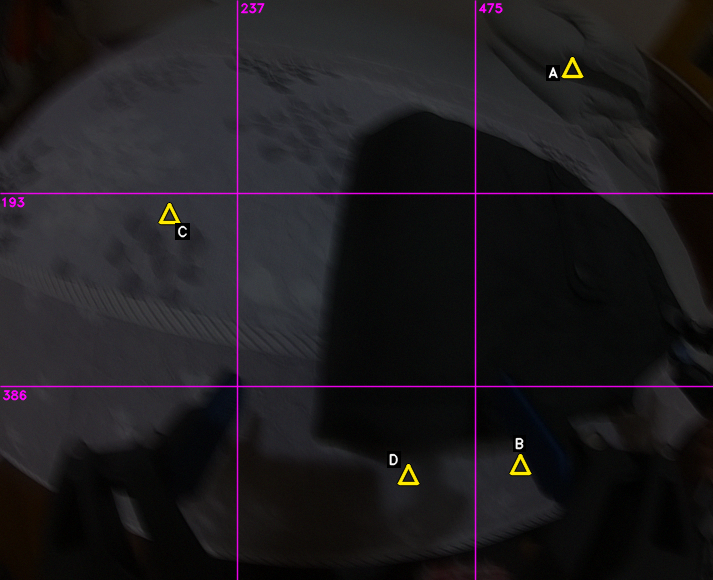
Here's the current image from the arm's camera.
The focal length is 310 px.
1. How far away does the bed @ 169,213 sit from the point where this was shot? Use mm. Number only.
209
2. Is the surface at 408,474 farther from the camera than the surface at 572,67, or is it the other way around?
surface at 572,67
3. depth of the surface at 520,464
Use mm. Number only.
191
